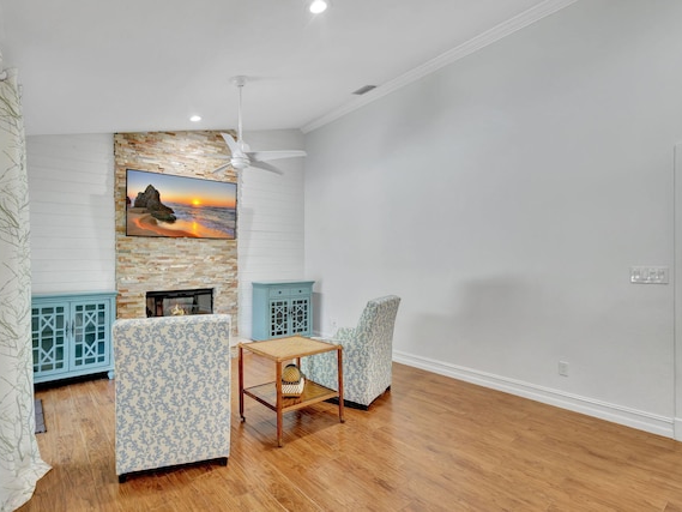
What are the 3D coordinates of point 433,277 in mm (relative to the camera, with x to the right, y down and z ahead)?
(1077, 253, 4678)

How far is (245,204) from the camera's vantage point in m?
6.07

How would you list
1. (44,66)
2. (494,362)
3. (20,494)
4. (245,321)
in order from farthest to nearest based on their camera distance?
(245,321) > (494,362) > (44,66) > (20,494)

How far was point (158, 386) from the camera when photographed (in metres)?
2.34

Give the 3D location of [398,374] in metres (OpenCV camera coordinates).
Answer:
(0.66, 1.36, 4.56)

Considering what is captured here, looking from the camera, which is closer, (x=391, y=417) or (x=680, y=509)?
(x=680, y=509)

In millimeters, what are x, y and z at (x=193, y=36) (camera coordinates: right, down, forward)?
(-1068, -1586, 2835)

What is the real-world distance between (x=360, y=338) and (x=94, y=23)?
2937 mm

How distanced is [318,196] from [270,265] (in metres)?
1.37

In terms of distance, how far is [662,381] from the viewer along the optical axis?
10.1 feet

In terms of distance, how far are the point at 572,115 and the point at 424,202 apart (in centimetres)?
171

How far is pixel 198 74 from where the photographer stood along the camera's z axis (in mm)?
3551

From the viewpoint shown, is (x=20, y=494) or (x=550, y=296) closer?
(x=20, y=494)

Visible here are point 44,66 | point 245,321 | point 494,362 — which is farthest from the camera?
point 245,321

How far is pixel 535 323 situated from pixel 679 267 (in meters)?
1.17

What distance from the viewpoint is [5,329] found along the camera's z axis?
85.0 inches

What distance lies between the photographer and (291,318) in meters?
6.03

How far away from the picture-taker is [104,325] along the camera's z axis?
435cm

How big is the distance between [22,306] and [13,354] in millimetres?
274

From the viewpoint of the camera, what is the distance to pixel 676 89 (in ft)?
9.97

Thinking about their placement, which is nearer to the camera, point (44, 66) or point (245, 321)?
point (44, 66)

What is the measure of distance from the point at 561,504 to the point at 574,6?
3862 millimetres

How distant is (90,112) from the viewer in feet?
12.5
